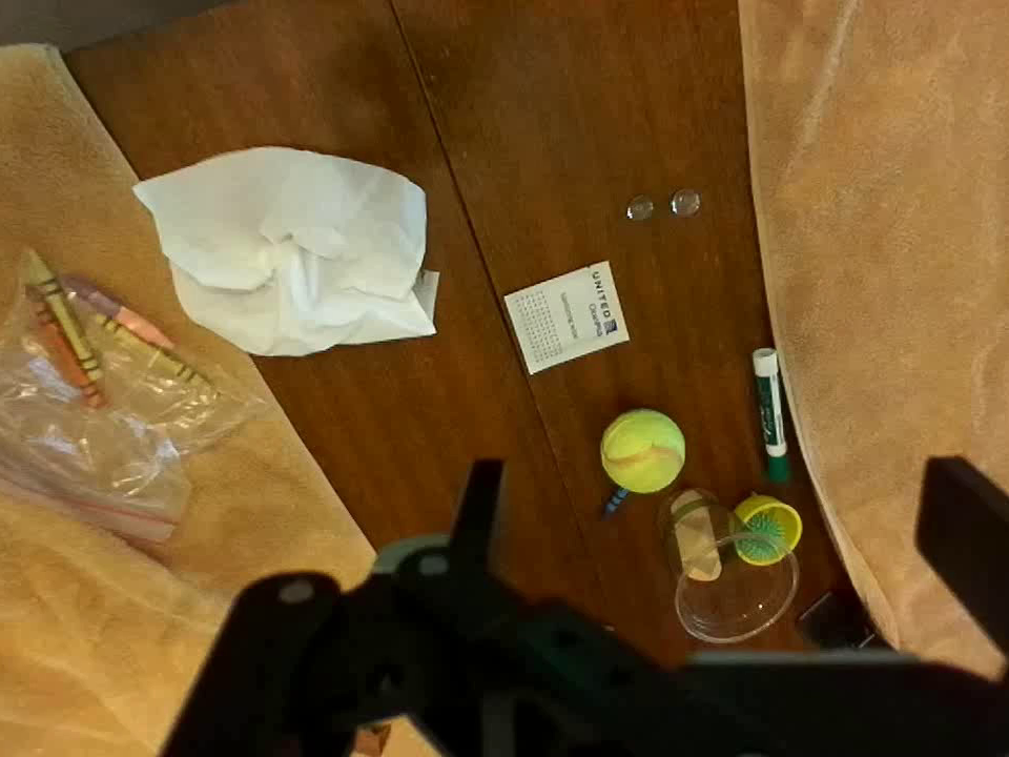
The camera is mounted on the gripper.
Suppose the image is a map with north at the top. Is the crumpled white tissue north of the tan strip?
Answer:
yes
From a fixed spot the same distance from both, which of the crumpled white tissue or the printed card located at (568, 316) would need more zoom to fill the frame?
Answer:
the printed card
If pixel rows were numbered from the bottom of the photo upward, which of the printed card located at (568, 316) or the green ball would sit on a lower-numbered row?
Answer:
the green ball
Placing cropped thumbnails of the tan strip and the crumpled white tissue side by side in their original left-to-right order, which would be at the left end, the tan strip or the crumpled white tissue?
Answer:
the crumpled white tissue
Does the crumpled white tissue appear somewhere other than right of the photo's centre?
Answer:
yes
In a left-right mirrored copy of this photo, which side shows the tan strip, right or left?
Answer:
left
